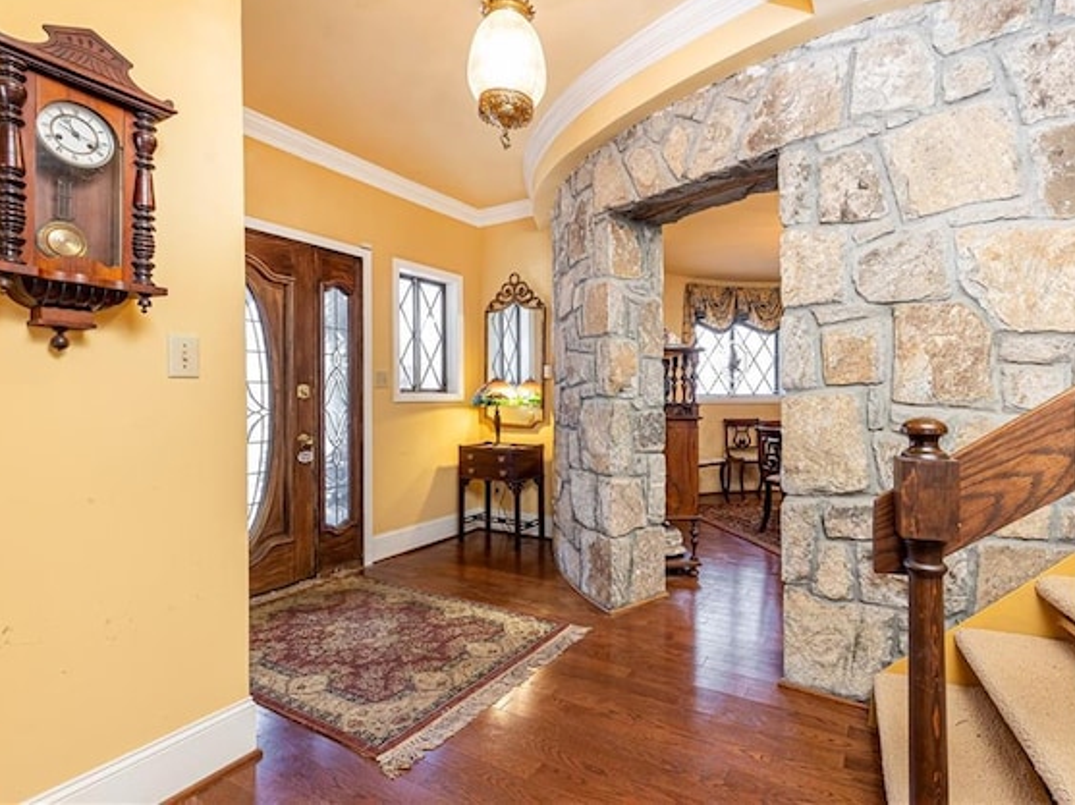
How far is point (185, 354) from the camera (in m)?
1.60
